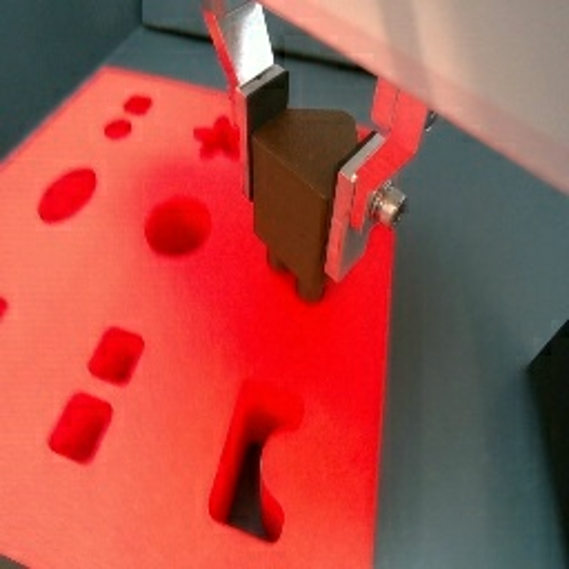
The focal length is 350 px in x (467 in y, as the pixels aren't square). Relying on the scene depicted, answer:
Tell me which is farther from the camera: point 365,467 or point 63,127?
point 63,127

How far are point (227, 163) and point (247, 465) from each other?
0.13 meters

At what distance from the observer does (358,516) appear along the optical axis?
0.12 metres

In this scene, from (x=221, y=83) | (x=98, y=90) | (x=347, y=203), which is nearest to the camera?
(x=347, y=203)

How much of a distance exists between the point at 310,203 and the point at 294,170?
0.01 m

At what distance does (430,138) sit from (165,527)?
0.33 m

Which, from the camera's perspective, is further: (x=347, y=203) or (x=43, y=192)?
(x=43, y=192)

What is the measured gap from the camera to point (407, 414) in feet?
0.63

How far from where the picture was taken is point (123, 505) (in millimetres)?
118

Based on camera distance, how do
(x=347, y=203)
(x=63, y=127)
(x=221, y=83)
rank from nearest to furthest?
(x=347, y=203)
(x=63, y=127)
(x=221, y=83)

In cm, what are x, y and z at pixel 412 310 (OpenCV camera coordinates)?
(8.8, 1.1, 22.7)

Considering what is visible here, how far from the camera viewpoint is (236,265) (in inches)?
6.84

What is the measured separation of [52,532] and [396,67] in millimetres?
143

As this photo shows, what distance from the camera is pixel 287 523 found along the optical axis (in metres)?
0.12

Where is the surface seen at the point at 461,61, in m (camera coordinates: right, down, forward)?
(0.033, -0.031, 0.063)

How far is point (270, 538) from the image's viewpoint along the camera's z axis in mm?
150

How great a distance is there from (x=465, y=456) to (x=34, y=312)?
0.714 ft

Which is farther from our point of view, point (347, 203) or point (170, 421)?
point (170, 421)

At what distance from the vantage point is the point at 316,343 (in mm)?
153

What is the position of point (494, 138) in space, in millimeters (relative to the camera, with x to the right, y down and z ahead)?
(40, -21, 64)

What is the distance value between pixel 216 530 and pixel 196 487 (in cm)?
1.3

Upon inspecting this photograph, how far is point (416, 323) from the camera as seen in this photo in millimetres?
222

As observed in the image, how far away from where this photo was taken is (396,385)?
20.0cm
